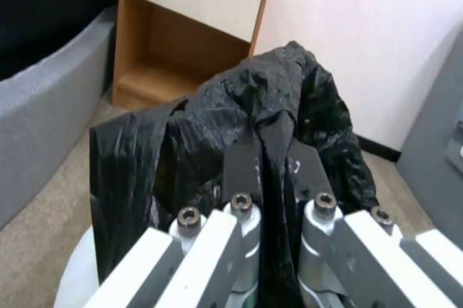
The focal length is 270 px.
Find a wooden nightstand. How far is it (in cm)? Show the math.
Position in the image: (190, 8)
Edges: (117, 24), (257, 33)
Size in the image = sqrt((257 - 117)^2 + (33 - 24)^2) = 140 px
Physical size ≈ 40.9 cm
Depth = focal length * physical size / size in the image = 270 * 40.9 / 140 = 78.9 cm
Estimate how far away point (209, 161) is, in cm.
13.2
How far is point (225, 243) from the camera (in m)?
0.074
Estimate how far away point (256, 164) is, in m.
0.108
